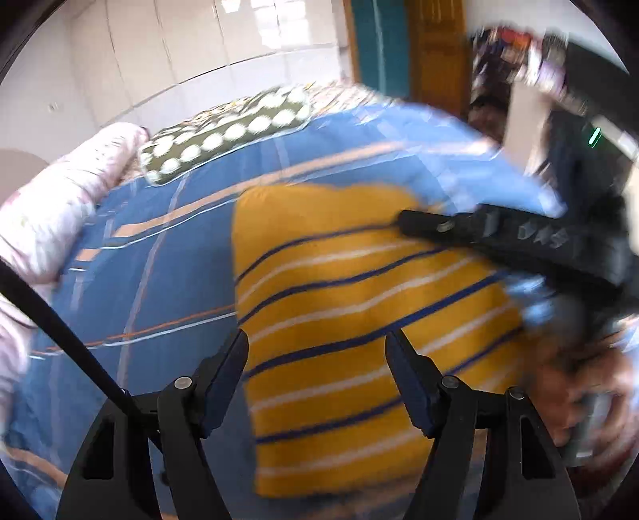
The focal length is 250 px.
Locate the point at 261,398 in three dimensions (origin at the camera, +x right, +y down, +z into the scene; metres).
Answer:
(-0.035, 0.080, 0.135)

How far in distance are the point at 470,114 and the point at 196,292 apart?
247.2 cm

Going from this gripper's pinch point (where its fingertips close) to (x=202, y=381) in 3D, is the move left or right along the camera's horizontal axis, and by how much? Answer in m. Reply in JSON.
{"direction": "left", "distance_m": 0.039}

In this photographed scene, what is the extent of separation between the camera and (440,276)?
0.16m

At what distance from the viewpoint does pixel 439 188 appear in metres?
0.30

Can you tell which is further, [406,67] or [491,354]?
[406,67]

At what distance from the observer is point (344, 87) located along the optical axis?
0.88m

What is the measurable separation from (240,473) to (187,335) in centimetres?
14.2

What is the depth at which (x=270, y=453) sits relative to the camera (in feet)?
0.38

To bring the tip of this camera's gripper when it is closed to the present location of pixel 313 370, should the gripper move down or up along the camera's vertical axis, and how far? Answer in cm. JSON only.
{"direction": "down", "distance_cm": 2.5}

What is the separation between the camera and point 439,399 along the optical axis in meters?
0.06

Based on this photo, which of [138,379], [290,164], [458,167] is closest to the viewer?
[138,379]

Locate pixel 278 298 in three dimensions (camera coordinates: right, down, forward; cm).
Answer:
(-2.7, 2.0, 16.8)

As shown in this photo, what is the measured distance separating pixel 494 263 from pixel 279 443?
20.4 cm

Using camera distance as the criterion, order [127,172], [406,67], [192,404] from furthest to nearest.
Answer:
[406,67] > [127,172] > [192,404]

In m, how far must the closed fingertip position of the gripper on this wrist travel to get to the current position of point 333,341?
0.02

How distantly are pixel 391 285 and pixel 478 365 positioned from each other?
3.34 inches

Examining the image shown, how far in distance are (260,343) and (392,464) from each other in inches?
4.54

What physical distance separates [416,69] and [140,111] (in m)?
2.90

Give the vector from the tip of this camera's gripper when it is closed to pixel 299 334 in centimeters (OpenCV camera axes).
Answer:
(-1.1, 0.6, 2.0)

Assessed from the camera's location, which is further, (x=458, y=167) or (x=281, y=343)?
(x=458, y=167)

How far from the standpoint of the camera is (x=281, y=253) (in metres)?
0.19

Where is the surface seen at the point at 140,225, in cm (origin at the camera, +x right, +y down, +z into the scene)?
(-32.5, -8.0, 36.0)

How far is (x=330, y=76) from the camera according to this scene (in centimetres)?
158.2

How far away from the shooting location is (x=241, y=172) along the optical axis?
408 millimetres

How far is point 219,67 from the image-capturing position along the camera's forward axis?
1.28 metres

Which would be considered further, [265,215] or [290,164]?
[290,164]
